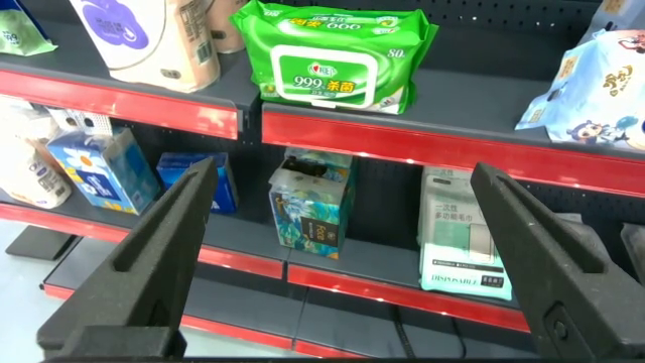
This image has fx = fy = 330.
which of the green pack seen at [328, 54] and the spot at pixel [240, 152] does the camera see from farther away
the spot at pixel [240, 152]
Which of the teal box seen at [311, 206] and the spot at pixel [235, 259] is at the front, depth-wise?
the teal box seen at [311, 206]
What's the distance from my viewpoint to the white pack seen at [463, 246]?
25.9 inches
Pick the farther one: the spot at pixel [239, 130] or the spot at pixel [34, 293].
the spot at pixel [34, 293]
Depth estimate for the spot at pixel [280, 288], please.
39.3 inches
